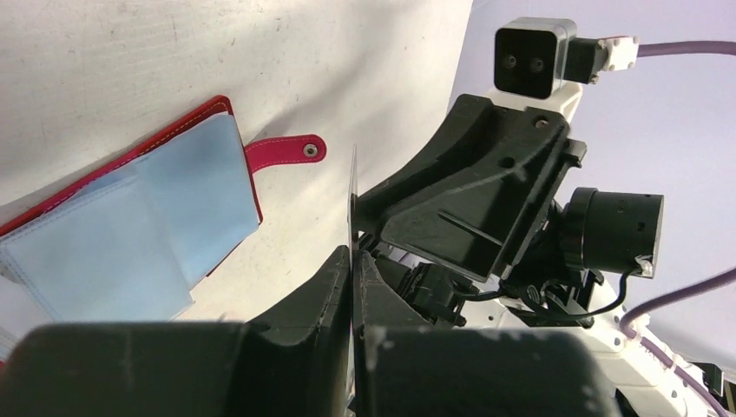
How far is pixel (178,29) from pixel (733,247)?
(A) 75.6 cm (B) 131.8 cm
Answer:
(A)
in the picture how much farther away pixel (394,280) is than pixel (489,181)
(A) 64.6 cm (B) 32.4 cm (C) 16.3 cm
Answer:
(B)
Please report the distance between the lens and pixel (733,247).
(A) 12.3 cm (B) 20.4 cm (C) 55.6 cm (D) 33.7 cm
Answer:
(C)
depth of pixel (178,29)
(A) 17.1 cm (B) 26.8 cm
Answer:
(A)
